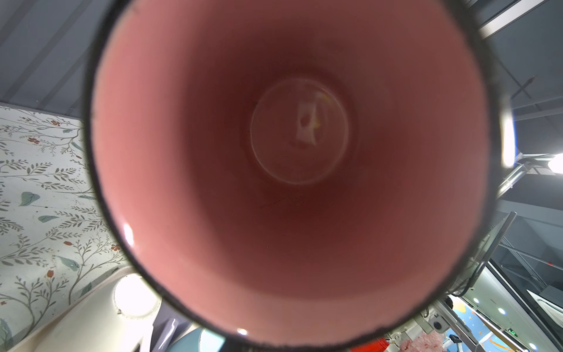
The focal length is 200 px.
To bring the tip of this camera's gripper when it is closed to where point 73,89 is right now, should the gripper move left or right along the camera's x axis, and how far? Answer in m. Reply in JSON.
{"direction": "left", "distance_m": 0.503}

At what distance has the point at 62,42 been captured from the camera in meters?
0.399

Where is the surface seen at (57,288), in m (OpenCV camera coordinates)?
(-0.289, 0.135, 0.254)

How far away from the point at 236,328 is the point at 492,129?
0.067 metres

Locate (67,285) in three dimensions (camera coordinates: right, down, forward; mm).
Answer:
(-287, 136, 263)

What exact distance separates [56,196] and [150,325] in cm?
29.1

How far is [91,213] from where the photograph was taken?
0.360 m

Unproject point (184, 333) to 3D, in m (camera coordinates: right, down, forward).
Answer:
(-0.131, 0.198, 0.266)

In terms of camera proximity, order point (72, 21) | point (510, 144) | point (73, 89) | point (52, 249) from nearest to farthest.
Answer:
1. point (510, 144)
2. point (52, 249)
3. point (72, 21)
4. point (73, 89)

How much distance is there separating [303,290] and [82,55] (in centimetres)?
65.7

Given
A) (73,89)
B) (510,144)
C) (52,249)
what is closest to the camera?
(510,144)

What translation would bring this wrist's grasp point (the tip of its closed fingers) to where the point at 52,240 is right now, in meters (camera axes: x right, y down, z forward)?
(-0.331, 0.036, 0.191)

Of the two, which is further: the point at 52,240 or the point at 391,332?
the point at 52,240

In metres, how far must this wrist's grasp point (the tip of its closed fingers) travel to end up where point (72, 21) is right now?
0.604

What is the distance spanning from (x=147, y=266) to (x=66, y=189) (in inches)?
18.62

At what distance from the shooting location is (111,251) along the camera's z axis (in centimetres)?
34.0

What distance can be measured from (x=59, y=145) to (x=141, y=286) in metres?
0.394

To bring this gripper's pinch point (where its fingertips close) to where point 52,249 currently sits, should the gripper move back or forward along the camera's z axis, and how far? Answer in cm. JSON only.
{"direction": "forward", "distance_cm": 18.4}

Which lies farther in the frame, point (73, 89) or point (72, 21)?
point (73, 89)

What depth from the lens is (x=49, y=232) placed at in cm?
28.9

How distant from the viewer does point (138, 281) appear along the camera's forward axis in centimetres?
22.7

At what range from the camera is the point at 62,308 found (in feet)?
0.805

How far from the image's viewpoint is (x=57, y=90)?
455mm

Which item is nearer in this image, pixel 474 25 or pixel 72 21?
pixel 474 25

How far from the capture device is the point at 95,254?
317mm

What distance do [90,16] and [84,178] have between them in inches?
12.08

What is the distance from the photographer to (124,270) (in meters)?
0.322
